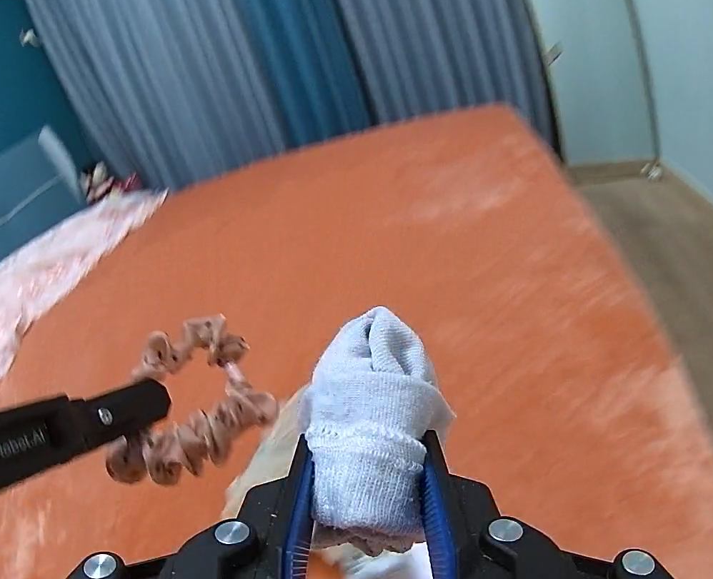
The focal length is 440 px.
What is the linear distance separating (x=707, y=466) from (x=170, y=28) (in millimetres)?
2408

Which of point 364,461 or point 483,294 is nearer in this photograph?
point 364,461

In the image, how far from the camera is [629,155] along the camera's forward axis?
1771 mm

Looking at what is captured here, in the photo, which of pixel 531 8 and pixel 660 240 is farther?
pixel 531 8

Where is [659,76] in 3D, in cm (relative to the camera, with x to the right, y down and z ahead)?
(128.9, -97.7, 143.8)

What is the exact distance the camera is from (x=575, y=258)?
0.543 m

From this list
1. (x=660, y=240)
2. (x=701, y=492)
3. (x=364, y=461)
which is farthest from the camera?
(x=660, y=240)

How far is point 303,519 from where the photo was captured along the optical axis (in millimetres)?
86

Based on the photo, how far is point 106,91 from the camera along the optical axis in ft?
6.448

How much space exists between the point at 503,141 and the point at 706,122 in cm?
97.2

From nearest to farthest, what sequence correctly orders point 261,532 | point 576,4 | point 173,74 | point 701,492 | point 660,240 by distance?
point 261,532, point 701,492, point 660,240, point 576,4, point 173,74

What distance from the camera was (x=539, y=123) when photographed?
1793 mm

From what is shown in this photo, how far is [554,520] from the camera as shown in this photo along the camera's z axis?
0.907ft

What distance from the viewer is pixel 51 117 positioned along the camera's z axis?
1898mm

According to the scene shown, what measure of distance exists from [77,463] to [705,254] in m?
1.736

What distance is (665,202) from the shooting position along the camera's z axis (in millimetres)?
1481

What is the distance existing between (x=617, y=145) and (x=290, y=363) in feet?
6.418

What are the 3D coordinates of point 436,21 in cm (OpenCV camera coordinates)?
(33.0, -116.6, 163.7)

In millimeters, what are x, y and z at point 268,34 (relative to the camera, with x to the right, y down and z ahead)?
(-394, -1159, 1739)

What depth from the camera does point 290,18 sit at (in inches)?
66.57

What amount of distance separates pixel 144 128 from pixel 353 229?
184.1cm

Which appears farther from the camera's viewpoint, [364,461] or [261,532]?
[364,461]

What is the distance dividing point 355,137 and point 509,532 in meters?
1.533
